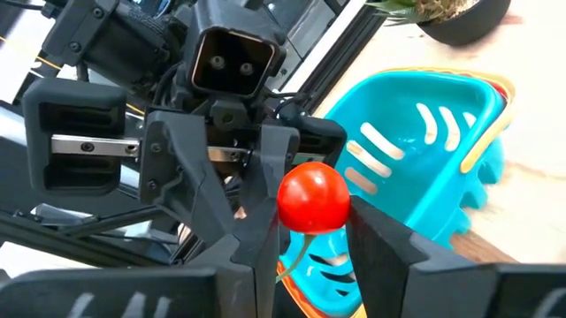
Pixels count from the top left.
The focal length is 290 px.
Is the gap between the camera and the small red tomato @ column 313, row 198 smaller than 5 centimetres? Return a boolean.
false

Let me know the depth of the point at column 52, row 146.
From the lens, the point at column 52, row 146 is about 12.7 centimetres away.

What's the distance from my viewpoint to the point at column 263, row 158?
The point at column 263, row 158 appears at a camera distance of 15.3 centimetres.

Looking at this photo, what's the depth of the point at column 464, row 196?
In camera coordinates, the point at column 464, row 196 has a depth of 23.1 centimetres.

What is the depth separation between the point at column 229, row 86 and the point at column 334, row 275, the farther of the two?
Relative to the camera, the point at column 334, row 275 is deeper than the point at column 229, row 86 by 14.3 centimetres.

